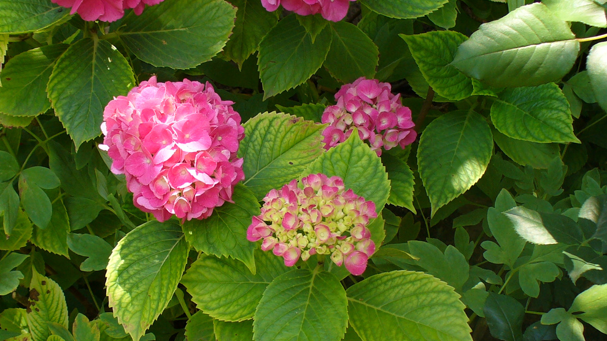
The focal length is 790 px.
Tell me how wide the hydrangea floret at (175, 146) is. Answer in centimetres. Approx. 13.5 centimeters
